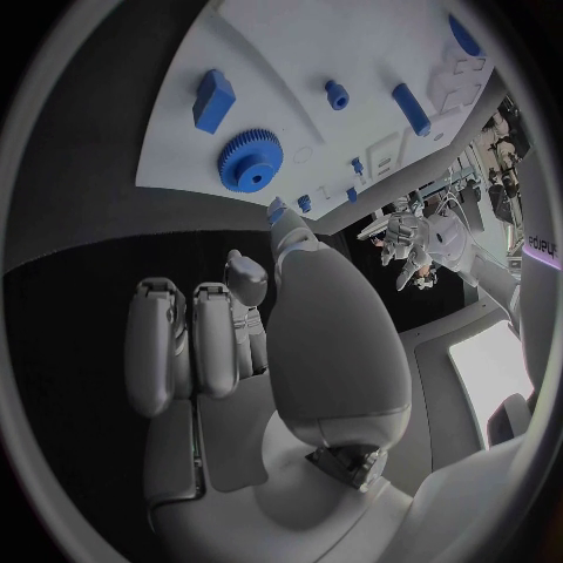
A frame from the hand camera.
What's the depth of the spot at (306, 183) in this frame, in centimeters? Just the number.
22.1
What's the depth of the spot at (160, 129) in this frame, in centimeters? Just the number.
7.3
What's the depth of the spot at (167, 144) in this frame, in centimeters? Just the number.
8.7
